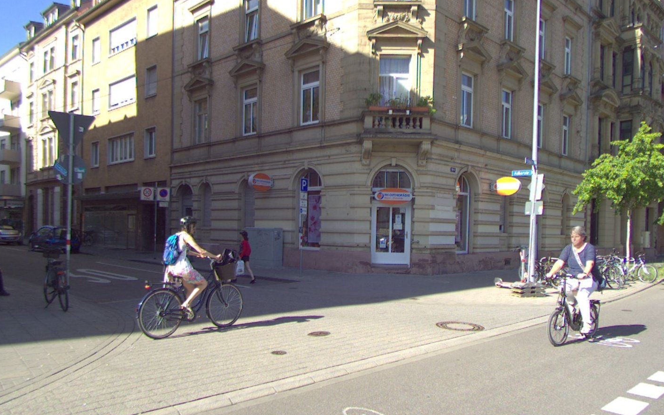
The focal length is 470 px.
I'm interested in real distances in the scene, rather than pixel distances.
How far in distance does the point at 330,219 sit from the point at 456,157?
509 cm

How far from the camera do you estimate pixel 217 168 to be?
2128 cm

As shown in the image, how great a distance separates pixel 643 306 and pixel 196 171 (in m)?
18.4

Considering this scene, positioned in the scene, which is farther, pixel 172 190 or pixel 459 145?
pixel 172 190

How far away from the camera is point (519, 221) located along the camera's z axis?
797 inches

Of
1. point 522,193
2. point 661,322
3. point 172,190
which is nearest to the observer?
point 661,322

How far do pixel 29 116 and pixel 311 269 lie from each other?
3274 cm

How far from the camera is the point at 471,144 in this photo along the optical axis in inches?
694

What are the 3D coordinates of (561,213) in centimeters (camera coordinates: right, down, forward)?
(1106, 32, 2298)

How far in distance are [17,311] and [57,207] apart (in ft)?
93.9

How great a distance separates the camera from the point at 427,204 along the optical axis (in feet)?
53.5

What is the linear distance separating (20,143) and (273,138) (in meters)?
30.6

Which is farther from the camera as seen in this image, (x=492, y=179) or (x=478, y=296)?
(x=492, y=179)

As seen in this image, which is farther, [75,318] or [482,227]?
[482,227]

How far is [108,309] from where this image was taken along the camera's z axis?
347 inches

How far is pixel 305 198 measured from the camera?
61.8ft

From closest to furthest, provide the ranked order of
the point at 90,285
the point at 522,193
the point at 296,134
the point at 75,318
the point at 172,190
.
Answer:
1. the point at 75,318
2. the point at 90,285
3. the point at 296,134
4. the point at 522,193
5. the point at 172,190

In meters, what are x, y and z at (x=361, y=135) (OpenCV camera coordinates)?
(0.96, -2.28, 15.65)

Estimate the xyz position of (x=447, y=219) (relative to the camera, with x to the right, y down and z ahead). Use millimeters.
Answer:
(4131, 422, 16869)

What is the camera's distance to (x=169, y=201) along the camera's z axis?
78.1 feet

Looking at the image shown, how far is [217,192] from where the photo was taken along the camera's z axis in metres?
21.2

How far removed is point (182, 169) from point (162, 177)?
197cm

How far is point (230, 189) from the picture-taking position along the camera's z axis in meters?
20.6
